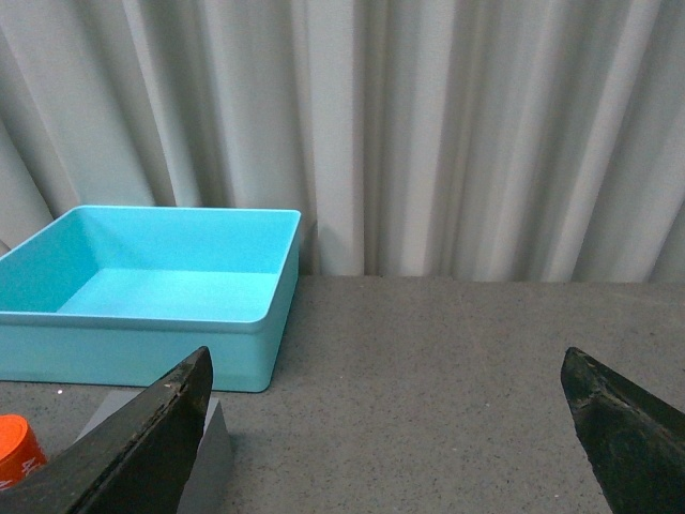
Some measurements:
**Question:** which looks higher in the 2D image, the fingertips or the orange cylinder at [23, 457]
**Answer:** the fingertips

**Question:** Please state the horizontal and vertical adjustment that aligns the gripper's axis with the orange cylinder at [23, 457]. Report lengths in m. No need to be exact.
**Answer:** 0.23 m left, 0.20 m down

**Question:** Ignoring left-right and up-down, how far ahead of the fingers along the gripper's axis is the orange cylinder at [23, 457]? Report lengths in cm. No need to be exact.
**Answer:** 11 cm

